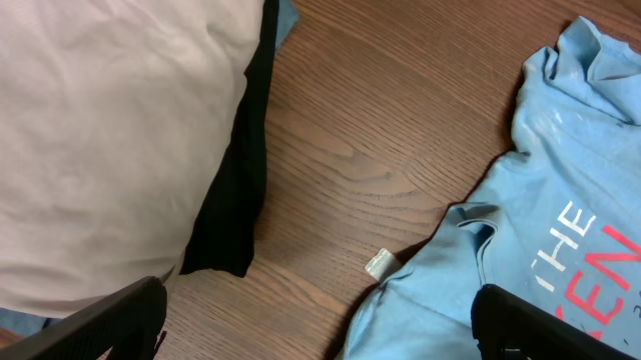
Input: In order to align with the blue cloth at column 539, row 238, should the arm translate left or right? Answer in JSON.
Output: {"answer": "right"}
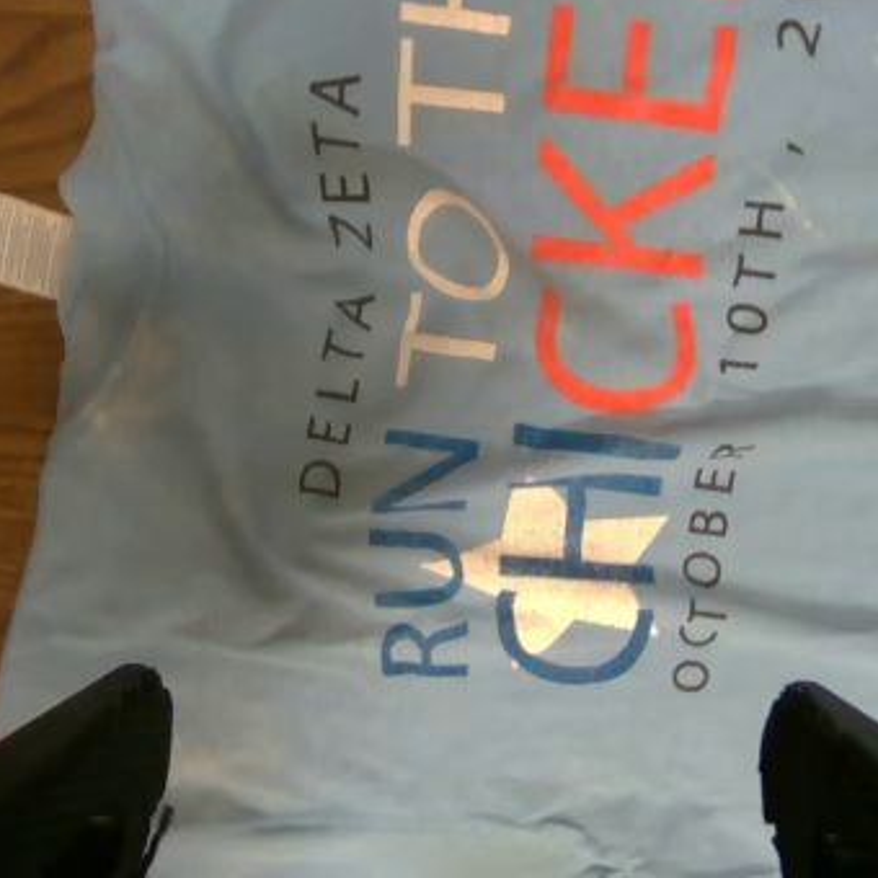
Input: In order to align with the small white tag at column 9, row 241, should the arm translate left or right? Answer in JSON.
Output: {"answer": "left"}
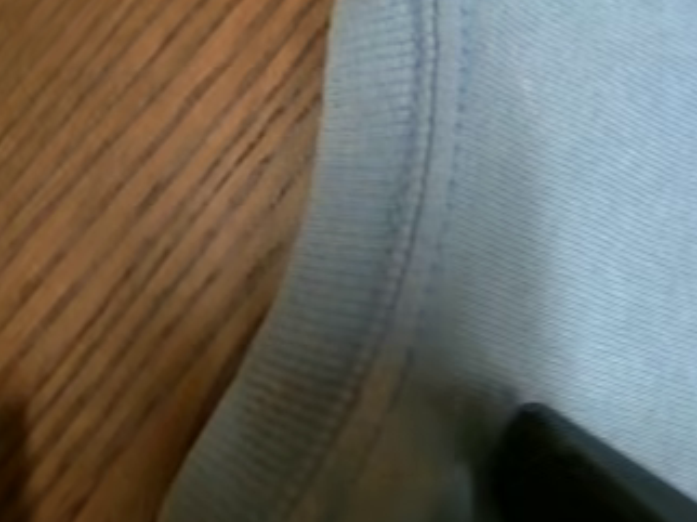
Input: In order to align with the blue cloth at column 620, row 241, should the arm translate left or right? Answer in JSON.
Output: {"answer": "right"}
